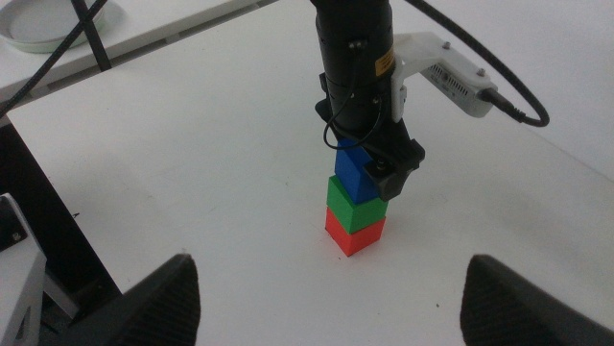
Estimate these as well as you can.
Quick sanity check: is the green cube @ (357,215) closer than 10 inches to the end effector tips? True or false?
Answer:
false
